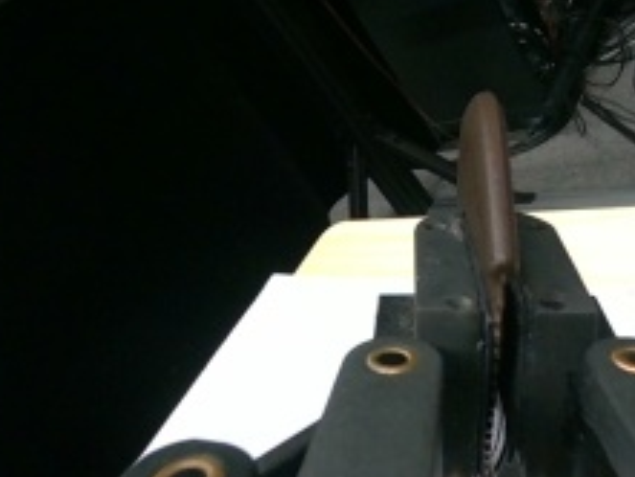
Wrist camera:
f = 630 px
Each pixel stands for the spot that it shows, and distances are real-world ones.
est. distance pixel (162, 56) to pixel (311, 56):
0.32 m.
viewer distance to pixel (162, 56):
1.42 m.
pixel (590, 406) to pixel (70, 441) dist:
1.37 m.
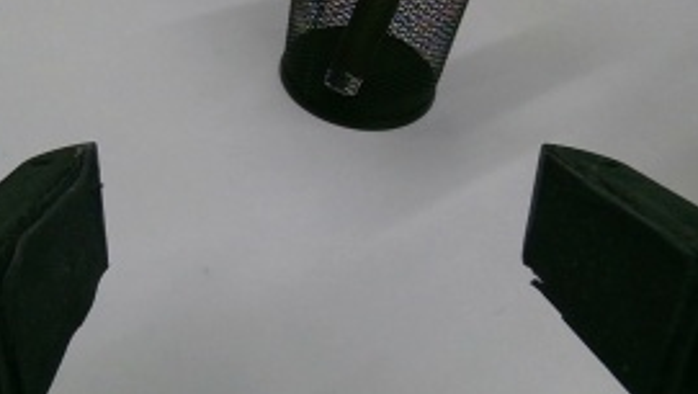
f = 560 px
est. distance pixel (663, 130) to pixel (637, 109):
0.02 m.
viewer distance to pixel (663, 130):
0.32 m.
pixel (490, 184) to pixel (117, 307) dist:
0.17 m.
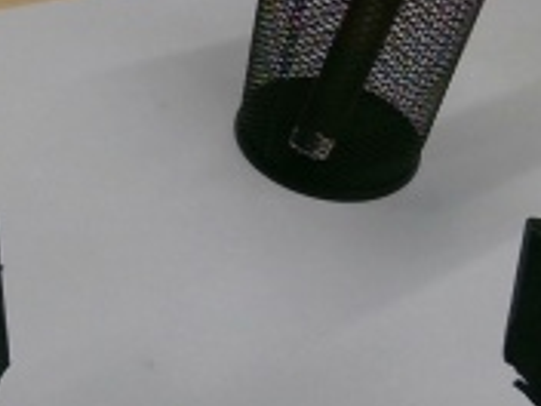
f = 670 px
est. distance pixel (521, 222) to pixel (508, 32):
0.17 m.
viewer distance to pixel (521, 222):
0.29 m.
pixel (456, 78) to pixel (142, 241) dist:
0.21 m.
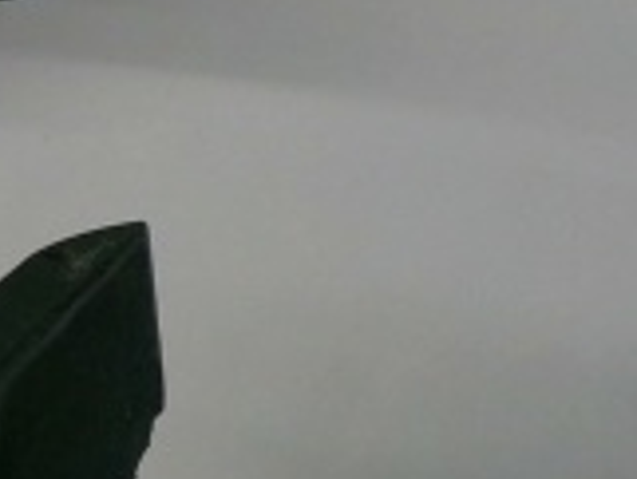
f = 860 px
est. distance pixel (290, 366) to pixel (524, 81):
0.09 m.
viewer distance to pixel (29, 231):
0.20 m.
pixel (124, 81) to pixel (476, 207) dist:
0.11 m.
